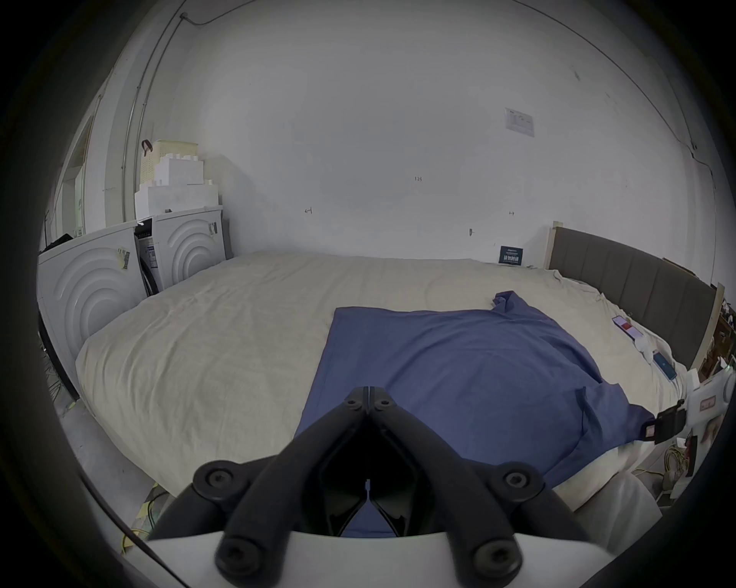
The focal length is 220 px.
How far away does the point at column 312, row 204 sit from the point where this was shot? 1210 millimetres
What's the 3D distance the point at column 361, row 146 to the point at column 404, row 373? 1210 millimetres
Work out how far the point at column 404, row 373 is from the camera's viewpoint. 360 millimetres
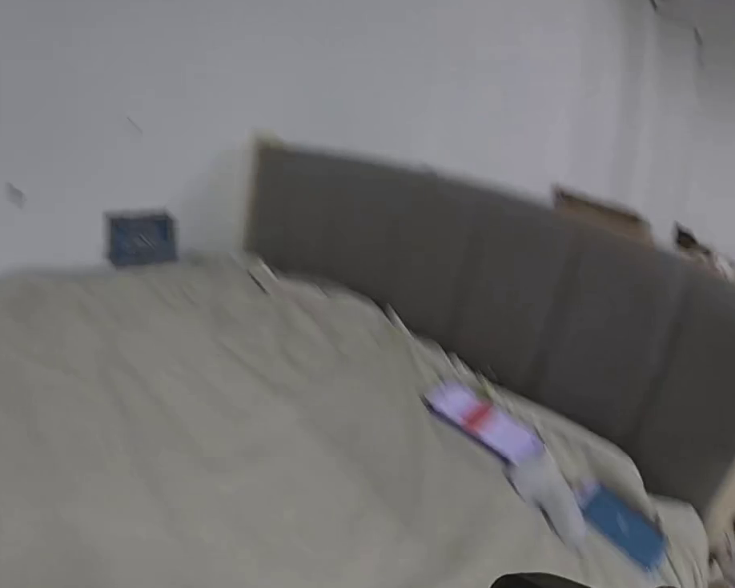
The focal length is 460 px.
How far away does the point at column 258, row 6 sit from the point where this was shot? 1055 millimetres
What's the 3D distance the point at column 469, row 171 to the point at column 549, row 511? 1775 millimetres
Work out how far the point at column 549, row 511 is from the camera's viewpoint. 475 millimetres
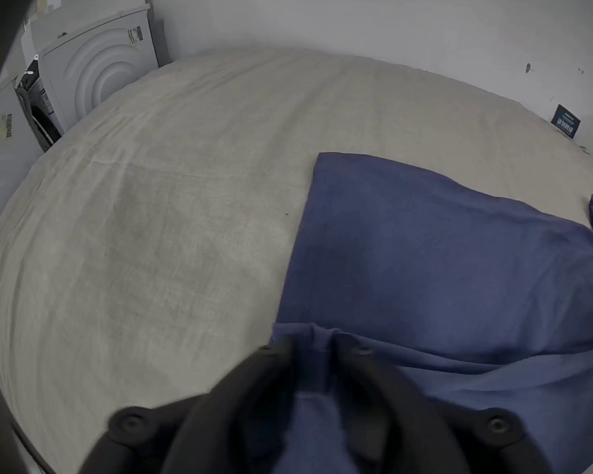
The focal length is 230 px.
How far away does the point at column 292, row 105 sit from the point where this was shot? 291 millimetres
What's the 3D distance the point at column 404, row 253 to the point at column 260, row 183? 133 millimetres
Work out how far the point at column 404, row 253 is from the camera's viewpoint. 151 millimetres
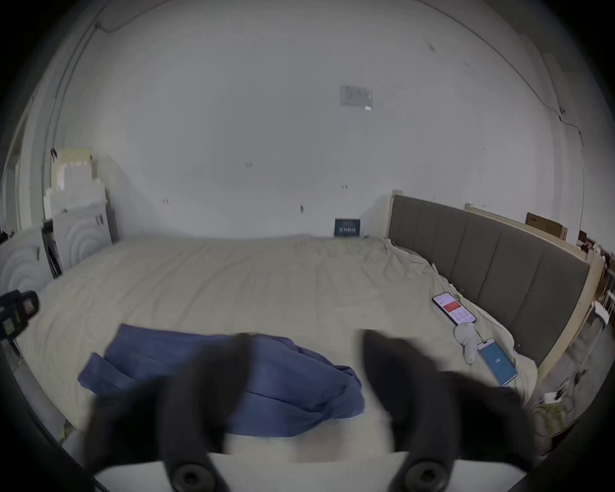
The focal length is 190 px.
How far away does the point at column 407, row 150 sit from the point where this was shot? 1117 millimetres
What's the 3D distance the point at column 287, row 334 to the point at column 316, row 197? 926 millimetres
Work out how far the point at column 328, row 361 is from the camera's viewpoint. 336 millimetres
